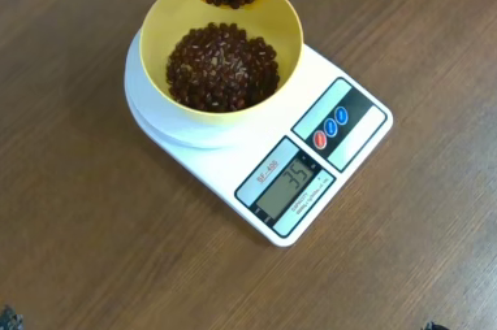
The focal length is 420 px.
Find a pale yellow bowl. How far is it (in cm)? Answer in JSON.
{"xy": [178, 13], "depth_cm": 33.6}
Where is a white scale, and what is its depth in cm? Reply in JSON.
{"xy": [277, 161], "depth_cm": 34.8}
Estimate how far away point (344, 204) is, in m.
0.358
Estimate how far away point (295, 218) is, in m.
0.340
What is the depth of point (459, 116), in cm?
37.4
